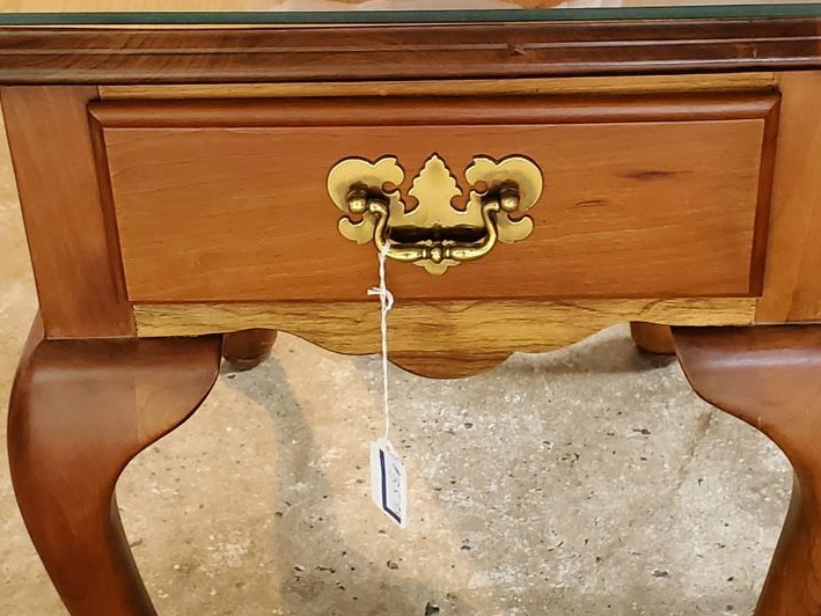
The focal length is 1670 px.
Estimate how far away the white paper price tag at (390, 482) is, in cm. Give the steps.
Endpoints: (386, 438), (389, 520)
True span: about 4.5 cm
Span in the image = sqrt((389 - 386)^2 + (520 - 438)^2) = 82 px
Distance = focal length * true span / span in the image = 1670 * 4.5 / 82 = 91.6 cm
